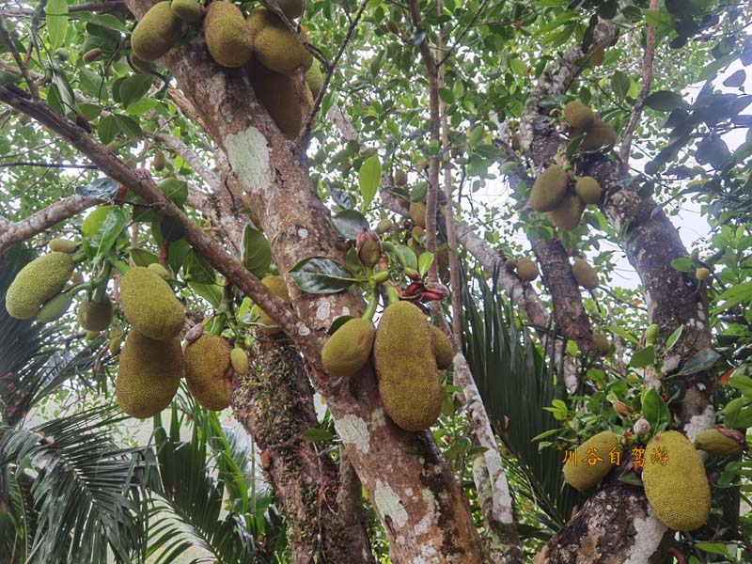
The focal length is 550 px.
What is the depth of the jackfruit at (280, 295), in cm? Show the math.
Endpoints: (278, 275), (270, 333)
Actual size ≈ 12.2 cm
Size in the image = √((278 − 270)² + (333 − 275)²) = 59 px
Depth = focal length × actual size ÷ size in the image = 550 × 12.2 ÷ 59 = 113.7 cm
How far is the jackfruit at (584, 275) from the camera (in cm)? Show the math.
Endpoints: (576, 259), (594, 289)
Actual size ≈ 15.4 cm
Size in the image = √((594 − 576)² + (289 − 259)²) = 35 px
Depth = focal length × actual size ÷ size in the image = 550 × 15.4 ÷ 35 = 242.0 cm
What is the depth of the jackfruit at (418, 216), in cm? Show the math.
Endpoints: (418, 201), (418, 226)
Actual size ≈ 9.8 cm
Size in the image = 226 − 201 = 25 px
Depth = focal length × actual size ÷ size in the image = 550 × 9.8 ÷ 25 = 215.6 cm
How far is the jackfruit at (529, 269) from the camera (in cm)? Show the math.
Endpoints: (527, 257), (527, 281)
Actual size ≈ 10.1 cm
Size in the image = 281 − 257 = 24 px
Depth = focal length × actual size ÷ size in the image = 550 × 10.1 ÷ 24 = 231.5 cm
